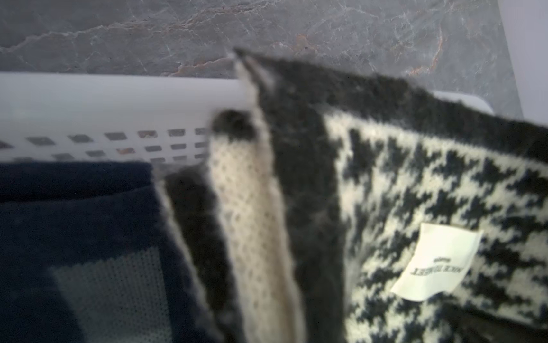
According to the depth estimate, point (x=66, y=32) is 150 millimetres from the camera.
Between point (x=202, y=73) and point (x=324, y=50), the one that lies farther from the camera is point (x=324, y=50).
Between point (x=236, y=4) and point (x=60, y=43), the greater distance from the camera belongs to point (x=236, y=4).
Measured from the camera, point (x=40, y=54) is 144 millimetres away.
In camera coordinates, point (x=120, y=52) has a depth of 161 millimetres.
